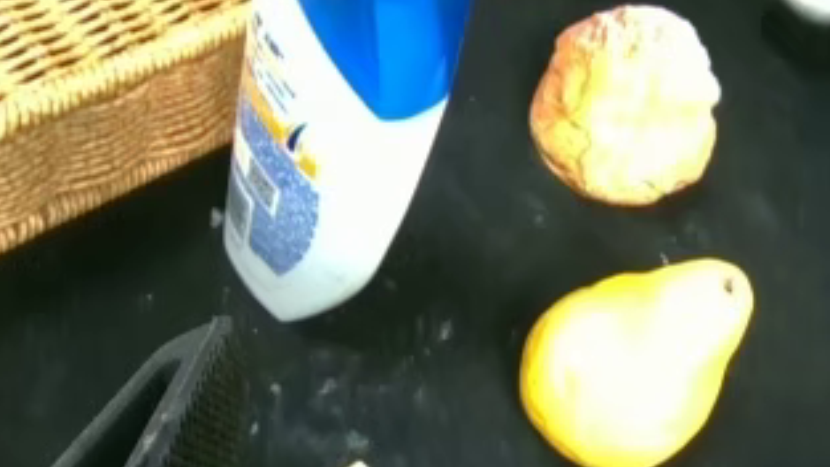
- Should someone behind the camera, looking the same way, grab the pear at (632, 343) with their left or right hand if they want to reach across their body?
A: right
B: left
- B
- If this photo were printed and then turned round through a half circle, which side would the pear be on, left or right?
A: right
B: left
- B
